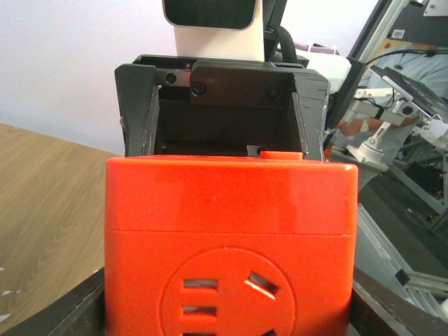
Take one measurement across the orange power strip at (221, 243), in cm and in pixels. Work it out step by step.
Actual size ≈ 5.7 cm
Endpoints: (105, 243), (354, 243)
Size in the image = 354 - 105 = 249 px
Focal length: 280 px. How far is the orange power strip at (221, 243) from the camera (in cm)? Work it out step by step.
Distance = focal length * actual size / size in the image = 280 * 5.7 / 249 = 6.4 cm
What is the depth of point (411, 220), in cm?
293.4
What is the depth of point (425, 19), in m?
0.707
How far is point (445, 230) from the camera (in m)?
3.005
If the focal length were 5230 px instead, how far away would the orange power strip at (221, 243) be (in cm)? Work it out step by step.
Distance = focal length * actual size / size in the image = 5230 * 5.7 / 249 = 119.7 cm
